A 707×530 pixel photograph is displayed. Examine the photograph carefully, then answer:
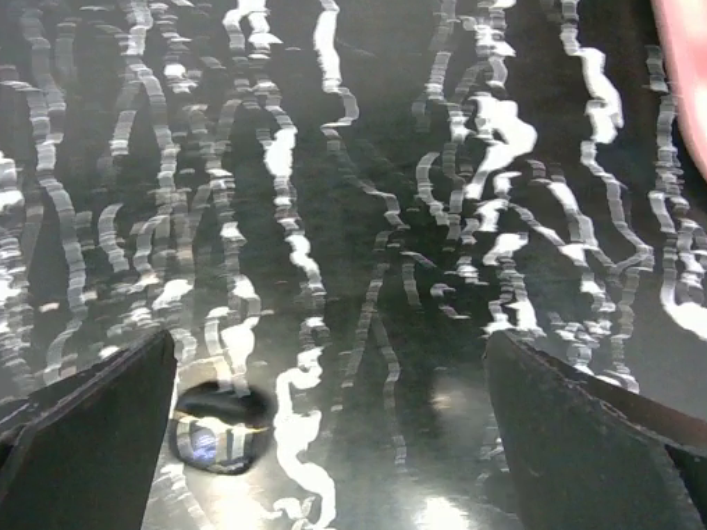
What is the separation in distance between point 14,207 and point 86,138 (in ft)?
0.211

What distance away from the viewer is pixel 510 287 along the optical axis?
0.980ft

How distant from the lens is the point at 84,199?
328mm

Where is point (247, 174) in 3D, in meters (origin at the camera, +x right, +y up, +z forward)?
(-0.062, 0.053, 0.318)

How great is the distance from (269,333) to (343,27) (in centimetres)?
18.2

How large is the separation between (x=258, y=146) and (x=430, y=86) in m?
0.104

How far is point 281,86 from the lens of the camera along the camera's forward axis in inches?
12.57

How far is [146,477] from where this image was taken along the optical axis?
126 mm

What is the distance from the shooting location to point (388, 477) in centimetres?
29.9

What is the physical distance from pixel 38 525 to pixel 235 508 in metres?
0.249

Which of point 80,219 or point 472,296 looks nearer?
point 472,296

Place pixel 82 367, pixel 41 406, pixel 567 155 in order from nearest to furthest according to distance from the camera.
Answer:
pixel 41 406, pixel 567 155, pixel 82 367

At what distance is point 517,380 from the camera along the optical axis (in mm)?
124

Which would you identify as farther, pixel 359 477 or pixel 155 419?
pixel 359 477

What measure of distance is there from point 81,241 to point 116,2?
0.151 meters

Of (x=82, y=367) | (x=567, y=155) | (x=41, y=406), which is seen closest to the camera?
(x=41, y=406)

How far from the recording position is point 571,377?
107 mm

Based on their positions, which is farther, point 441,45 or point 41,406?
point 441,45

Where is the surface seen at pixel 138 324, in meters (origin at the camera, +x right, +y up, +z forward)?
(-0.128, -0.036, 0.319)

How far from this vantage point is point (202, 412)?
0.290m

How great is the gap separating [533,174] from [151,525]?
297mm

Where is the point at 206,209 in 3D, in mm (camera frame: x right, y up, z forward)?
(-87, 33, 319)

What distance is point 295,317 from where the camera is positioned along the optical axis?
31.0cm
